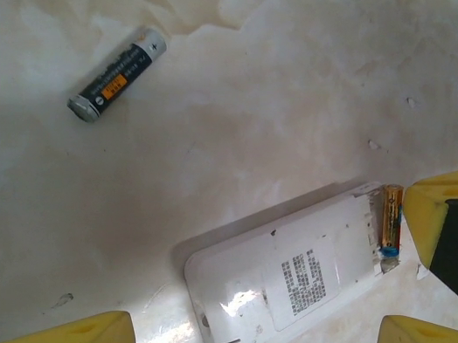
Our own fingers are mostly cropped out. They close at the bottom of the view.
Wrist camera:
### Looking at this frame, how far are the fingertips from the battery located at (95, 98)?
About 9.3 centimetres from the battery located at (95, 98).

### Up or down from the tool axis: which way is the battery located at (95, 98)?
Move the gripper up.

